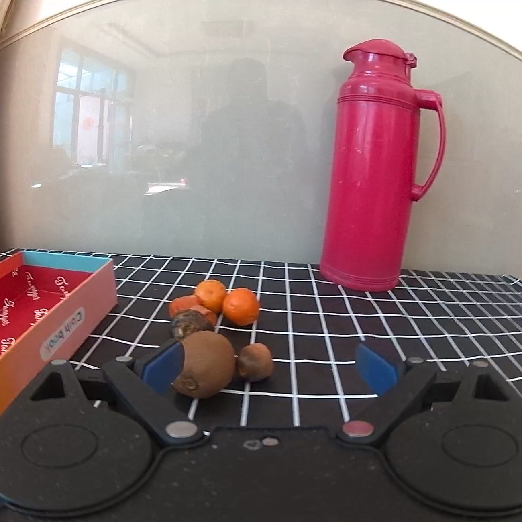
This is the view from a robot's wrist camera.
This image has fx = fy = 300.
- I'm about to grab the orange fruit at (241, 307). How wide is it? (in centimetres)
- Just about 3.7cm.
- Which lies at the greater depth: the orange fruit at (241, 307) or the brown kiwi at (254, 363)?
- The orange fruit lies farther out.
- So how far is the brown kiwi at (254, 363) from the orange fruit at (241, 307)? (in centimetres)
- Around 8.5cm, point to point.
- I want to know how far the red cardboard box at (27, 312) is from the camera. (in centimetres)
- It's roughly 27.3cm from the lens.
